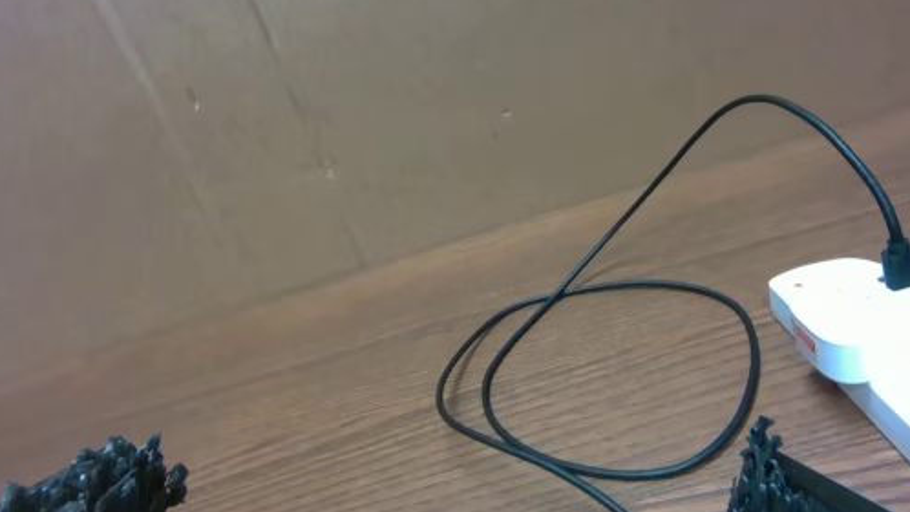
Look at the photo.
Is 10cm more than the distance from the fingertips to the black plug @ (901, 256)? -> No.
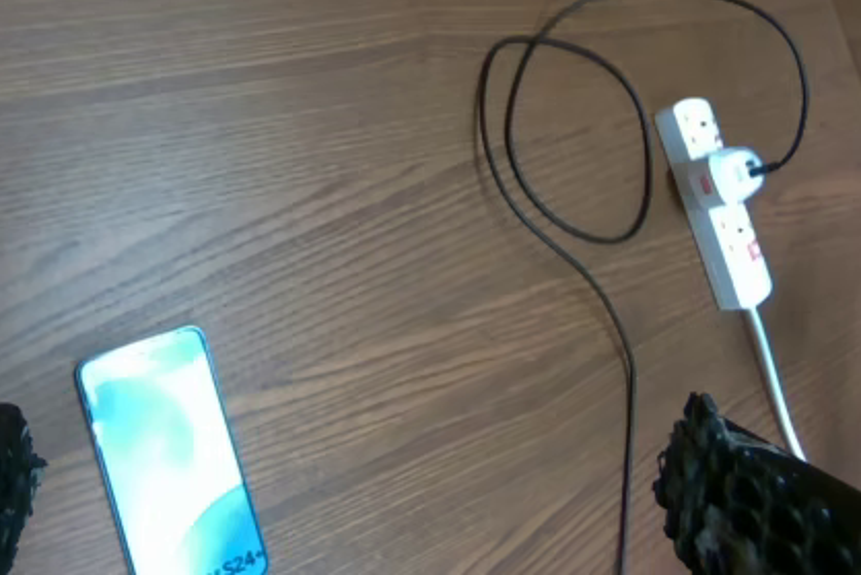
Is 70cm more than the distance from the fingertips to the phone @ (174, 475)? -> Yes.
